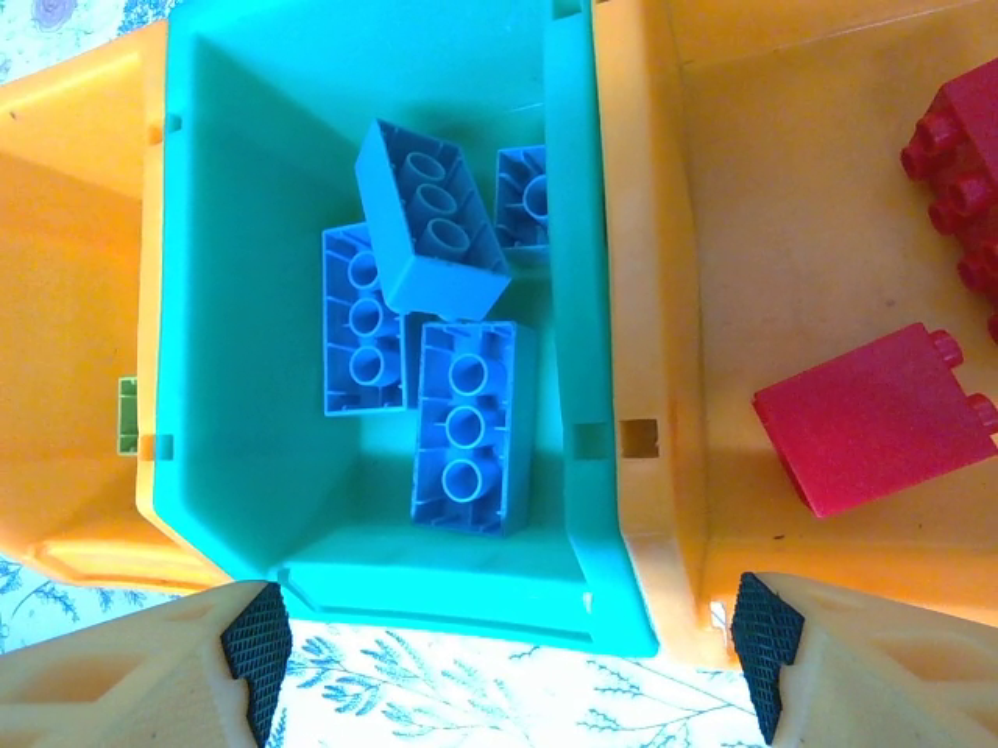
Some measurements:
Q: wrist camera: gripper needs up or down to point at the orange bin at pixel (81, 123)?
A: Up
Q: Which direction along each gripper axis, and how far, to get the fingertips on the long blue lego at pixel (442, 264)? A rough figure will do.
A: Left: 2 cm / up: 3 cm / forward: 9 cm
Q: Is the blue brick at pixel (371, 354) right of the gripper or left of it?
A: Left
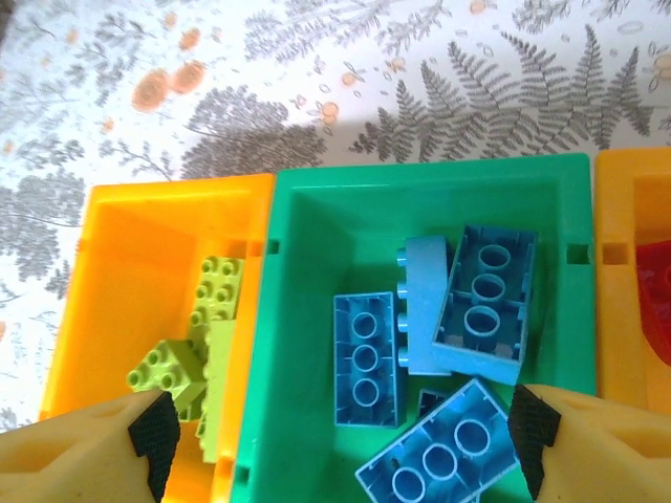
Q: Is the blue lego at pixel (369, 377) right of the gripper or left of it?
A: Right
